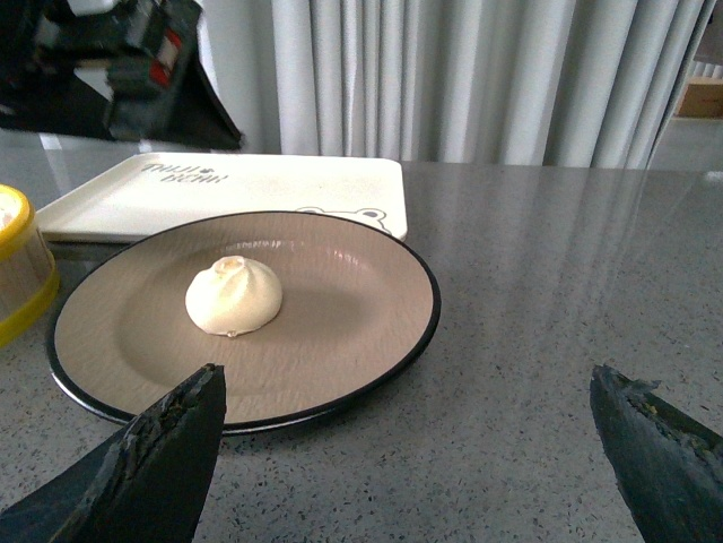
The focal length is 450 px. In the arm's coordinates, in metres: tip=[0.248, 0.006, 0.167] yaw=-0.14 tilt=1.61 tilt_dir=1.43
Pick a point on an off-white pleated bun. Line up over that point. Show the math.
Off-white pleated bun: at (232, 296)
Where the gripper would land: below the picture
Gap right in the picture ~ -0.085 m
Gap up in the picture ~ 0.151 m
Picture right, in the arm's axes = (cos(yaw), sin(yaw)) = (cos(-0.14), sin(-0.14)) = (0.990, -0.140)
Picture up, in the arm's axes = (-sin(yaw), cos(yaw)) = (0.140, 0.990)
Move = gap right * picture right + gap up * picture up = -0.085 * (0.990, -0.140) + 0.151 * (0.140, 0.990) = (-0.063, 0.161) m
Target = tip + move = (0.248, 0.006) + (-0.063, 0.161) = (0.185, 0.167) m
Distance to move = sqrt((-0.063)**2 + 0.161**2) = 0.173 m
Lined up already (within 0.02 m)? 0.173 >= 0.02, so no
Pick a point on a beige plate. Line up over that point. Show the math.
Beige plate: at (338, 306)
Where the gripper would land: below the picture
Gap right in the picture ~ -0.025 m
Gap up in the picture ~ 0.183 m
Picture right, in the arm's axes = (cos(yaw), sin(yaw)) = (cos(-0.14), sin(-0.14)) = (0.990, -0.140)
Picture up, in the arm's axes = (-sin(yaw), cos(yaw)) = (0.140, 0.990)
Move = gap right * picture right + gap up * picture up = -0.025 * (0.990, -0.140) + 0.183 * (0.140, 0.990) = (0.001, 0.185) m
Target = tip + move = (0.248, 0.006) + (0.001, 0.185) = (0.249, 0.191) m
Distance to move = sqrt(0.001**2 + 0.185**2) = 0.185 m
Lined up already (within 0.02 m)? 0.185 >= 0.02, so no
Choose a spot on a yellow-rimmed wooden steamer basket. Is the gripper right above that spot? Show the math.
Yellow-rimmed wooden steamer basket: at (17, 259)
Where the gripper would land: below the picture
Gap right in the picture ~ -0.248 m
Gap up in the picture ~ 0.201 m
Picture right, in the arm's axes = (cos(yaw), sin(yaw)) = (cos(-0.14), sin(-0.14)) = (0.990, -0.140)
Picture up, in the arm's axes = (-sin(yaw), cos(yaw)) = (0.140, 0.990)
Move = gap right * picture right + gap up * picture up = -0.248 * (0.990, -0.140) + 0.201 * (0.140, 0.990) = (-0.217, 0.234) m
Target = tip + move = (0.248, 0.006) + (-0.217, 0.234) = (0.031, 0.240) m
Distance to move = sqrt((-0.217)**2 + 0.234**2) = 0.319 m
Lined up (within 0.02 m)? 0.319 >= 0.02, so no
